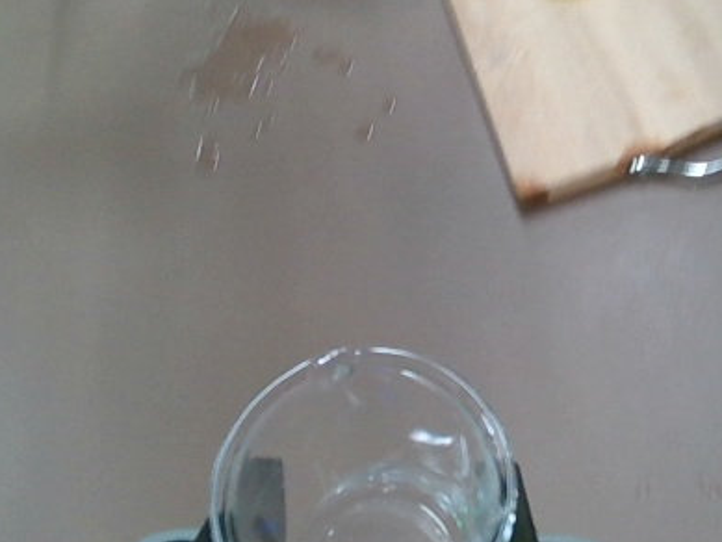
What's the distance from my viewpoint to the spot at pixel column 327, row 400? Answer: 0.193 meters
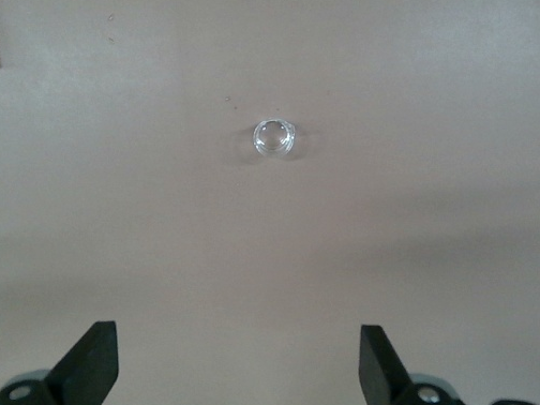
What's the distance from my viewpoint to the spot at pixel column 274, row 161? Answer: 0.559 meters
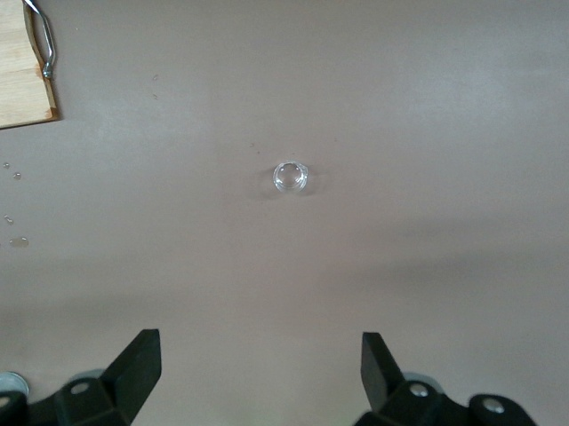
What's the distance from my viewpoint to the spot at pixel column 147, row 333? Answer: 0.148 meters
